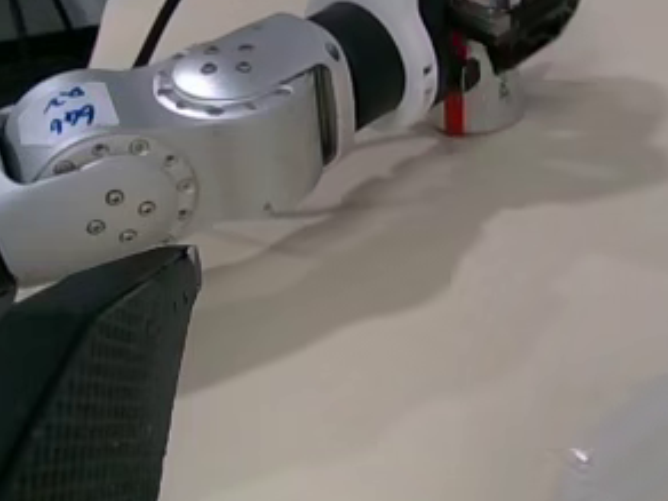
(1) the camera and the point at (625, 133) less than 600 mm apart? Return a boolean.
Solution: true
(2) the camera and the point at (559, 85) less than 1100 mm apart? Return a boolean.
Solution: true
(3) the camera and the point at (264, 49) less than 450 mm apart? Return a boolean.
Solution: true
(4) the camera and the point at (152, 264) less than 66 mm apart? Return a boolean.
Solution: false
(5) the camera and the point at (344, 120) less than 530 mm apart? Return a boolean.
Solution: true
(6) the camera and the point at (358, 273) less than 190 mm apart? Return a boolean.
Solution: false
